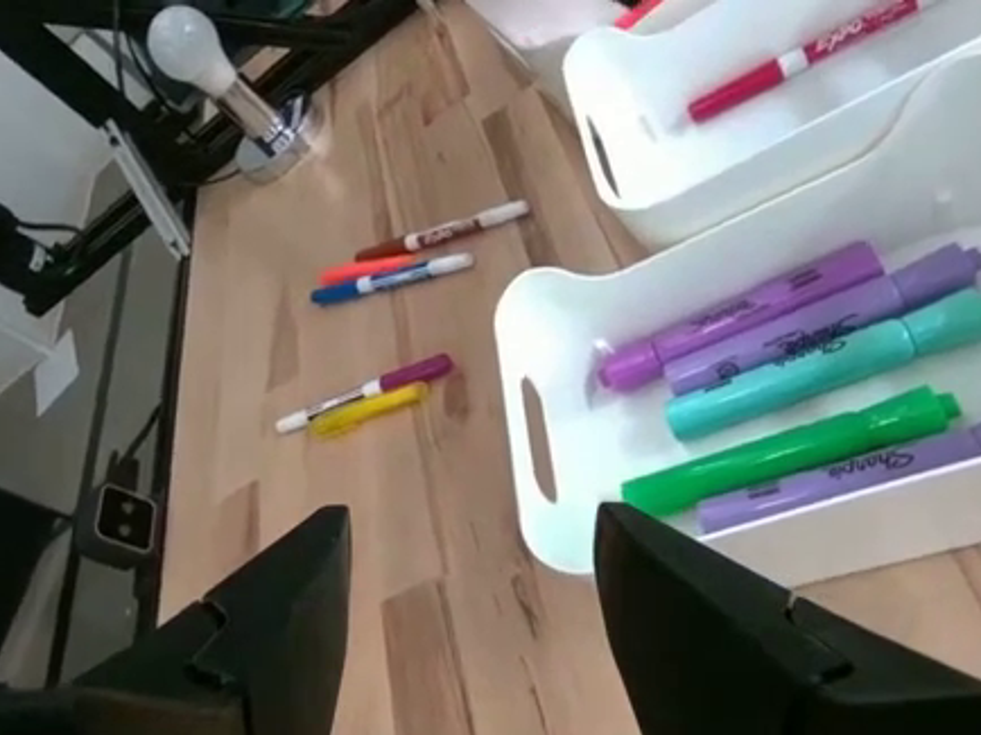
If the arm picks up objects in order from the left of the image to the right, which does it grab first, the orange marker at pixel [344, 272] or the red marker at pixel [783, 68]?

The orange marker

Which side of centre, left or right, is the only one the red marker at pixel [783, 68] is absent from?

Left

At a constant speed, which of the orange marker at pixel [344, 272] or the purple marker at pixel [943, 272] would the camera reach later if heading straight for it?

The orange marker

Which vertical rule-of-thirds line is the purple marker at pixel [943, 272] nearer to: left or right?

Right

If this photo were turned upside down, would the purple marker at pixel [943, 272] show up to the right or left of the orange marker at pixel [344, 272]?

Left

